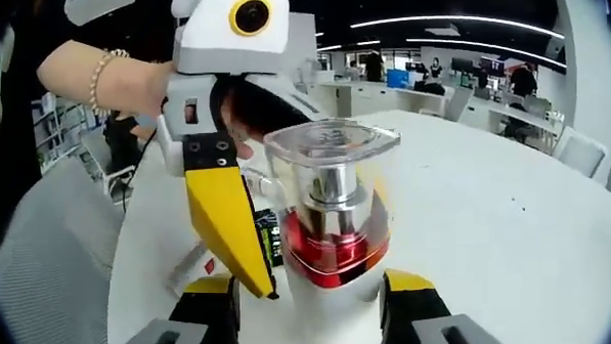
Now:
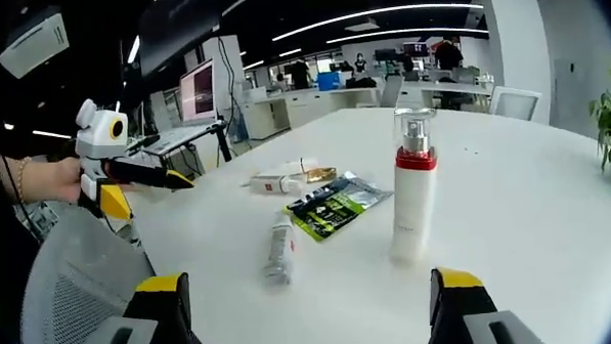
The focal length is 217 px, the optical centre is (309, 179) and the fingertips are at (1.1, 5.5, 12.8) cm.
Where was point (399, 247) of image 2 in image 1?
[315, 321]
